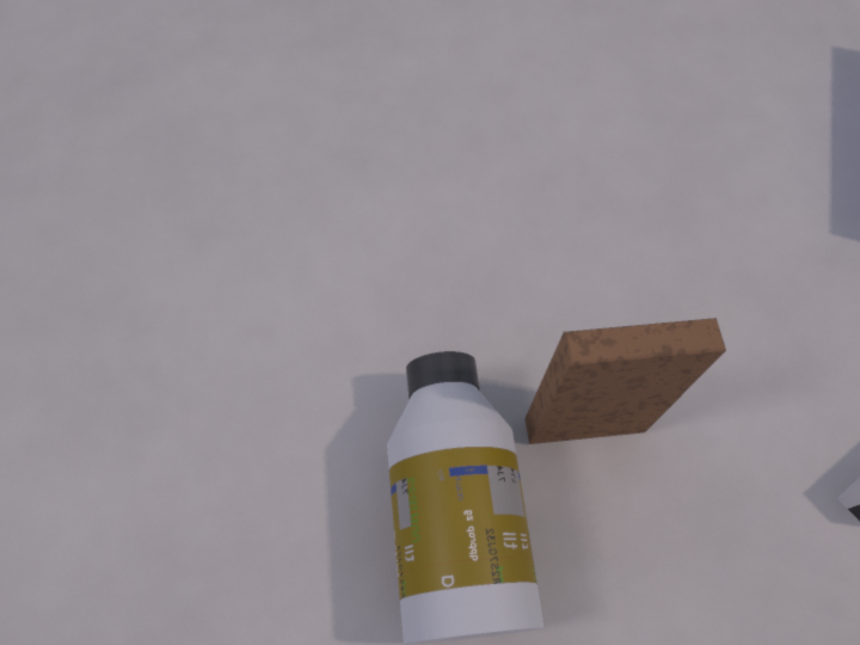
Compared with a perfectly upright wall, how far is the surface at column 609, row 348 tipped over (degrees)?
90 deg

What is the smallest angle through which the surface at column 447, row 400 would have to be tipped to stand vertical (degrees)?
59 deg

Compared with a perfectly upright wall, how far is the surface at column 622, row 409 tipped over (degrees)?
0 deg

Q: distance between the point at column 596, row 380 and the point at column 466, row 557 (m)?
0.076 meters

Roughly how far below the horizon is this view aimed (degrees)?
65 deg

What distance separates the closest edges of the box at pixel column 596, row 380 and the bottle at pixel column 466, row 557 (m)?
0.011 meters

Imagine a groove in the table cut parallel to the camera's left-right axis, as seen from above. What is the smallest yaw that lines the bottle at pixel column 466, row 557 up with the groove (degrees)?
84 deg

